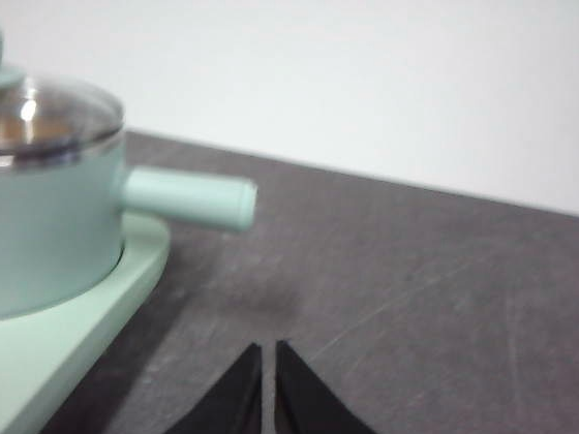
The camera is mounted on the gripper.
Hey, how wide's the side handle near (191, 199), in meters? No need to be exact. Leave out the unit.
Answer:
0.03
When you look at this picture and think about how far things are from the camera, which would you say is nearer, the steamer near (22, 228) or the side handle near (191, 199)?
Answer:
steamer
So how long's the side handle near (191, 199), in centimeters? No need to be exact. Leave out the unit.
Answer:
8
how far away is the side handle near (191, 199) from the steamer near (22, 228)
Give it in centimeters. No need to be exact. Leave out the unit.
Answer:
9
